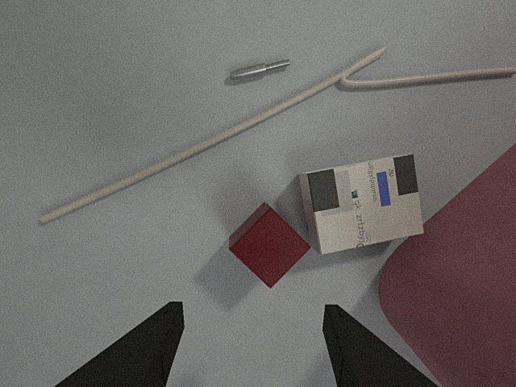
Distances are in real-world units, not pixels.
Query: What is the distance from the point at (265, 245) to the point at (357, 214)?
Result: About 6.5 centimetres
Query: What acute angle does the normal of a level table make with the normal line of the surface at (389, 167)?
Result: About 0 degrees
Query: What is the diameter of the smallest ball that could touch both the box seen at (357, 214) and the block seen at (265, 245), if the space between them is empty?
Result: About 0.7 centimetres
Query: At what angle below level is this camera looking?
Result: About 83 degrees
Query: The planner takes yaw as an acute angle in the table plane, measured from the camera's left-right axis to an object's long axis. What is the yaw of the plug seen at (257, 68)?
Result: About 15 degrees
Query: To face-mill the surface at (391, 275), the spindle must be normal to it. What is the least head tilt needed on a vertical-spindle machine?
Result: About 90 degrees
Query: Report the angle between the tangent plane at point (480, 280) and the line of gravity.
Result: About 0 degrees
